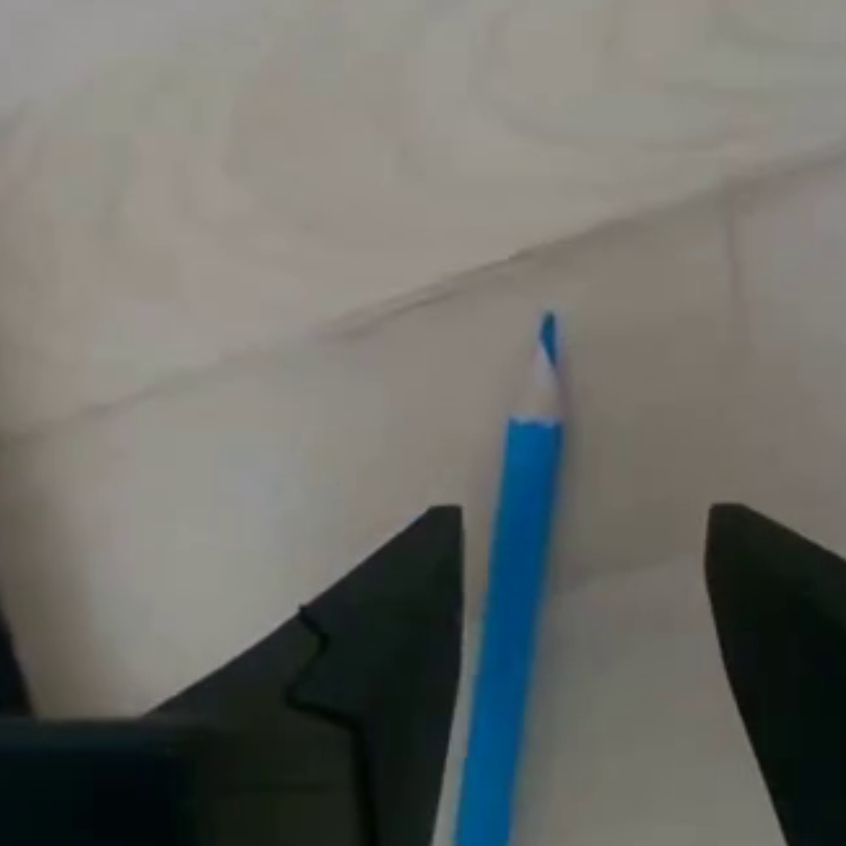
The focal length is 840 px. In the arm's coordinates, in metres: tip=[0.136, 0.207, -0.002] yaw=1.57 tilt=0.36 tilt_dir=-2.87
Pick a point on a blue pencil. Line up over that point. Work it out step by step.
Blue pencil: at (522, 605)
Going straight down, the gripper lands at: (594, 531)
Error right in the image ≈ -0.010 m
Error up in the image ≈ -0.011 m
Image right, in the arm's axes = (cos(yaw), sin(yaw)) = (cos(1.57), sin(1.57)) = (0.001, 1.000)
Image up, in the arm's axes = (-sin(yaw), cos(yaw)) = (-1.000, 0.001)
Move = error right · image right + error up · image up = -0.010 · (0.001, 1.000) + (-0.011) · (-1.000, 0.001) = (0.011, -0.010) m
Goal = tip + move = (0.136, 0.207) + (0.011, -0.010) = (0.147, 0.197) m
Length of the move = √(0.011² + (-0.010)²) = 0.015 m
Lined up before the move (within 0.02 m)? 0.015 < 0.02, so yes
